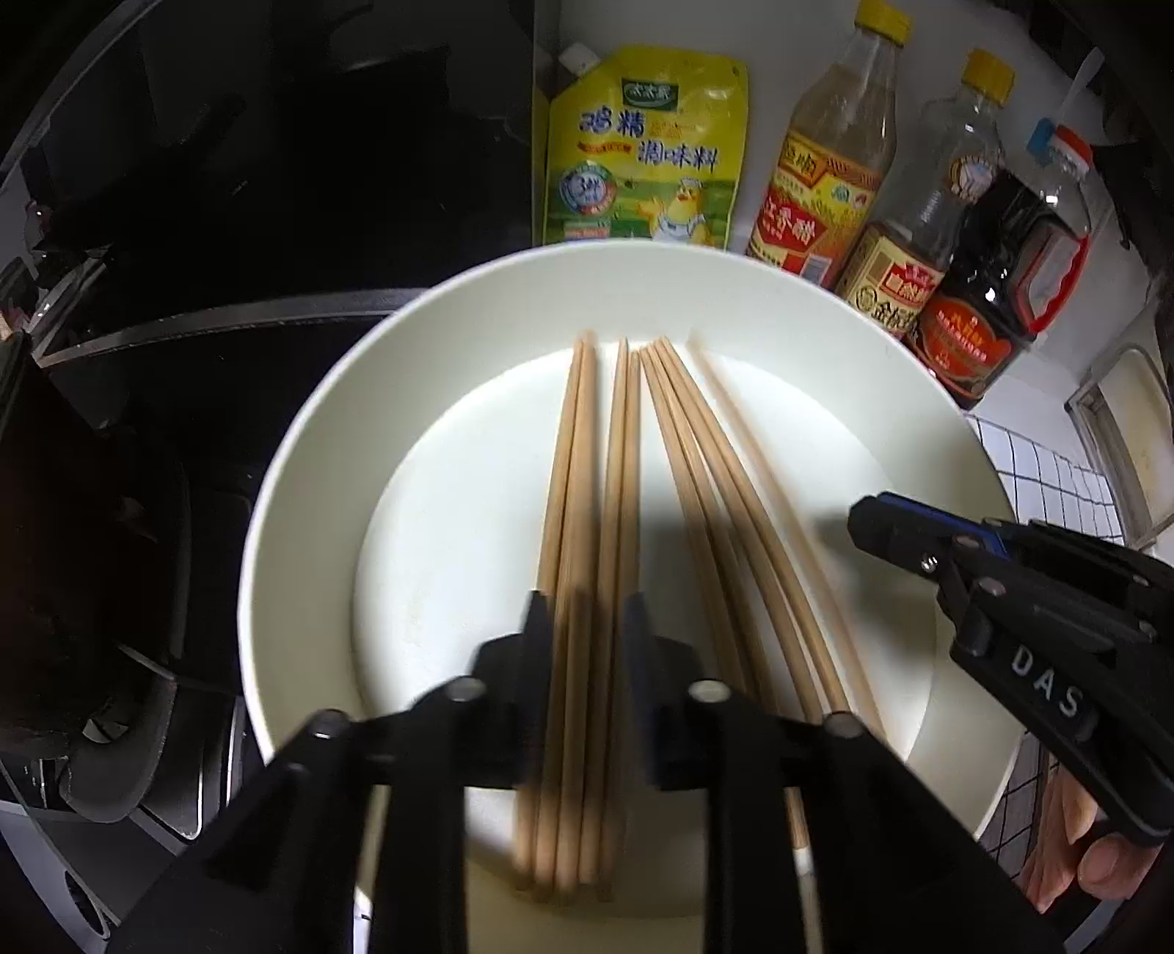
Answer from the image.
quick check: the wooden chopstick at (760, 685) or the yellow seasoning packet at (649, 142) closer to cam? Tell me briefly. the wooden chopstick
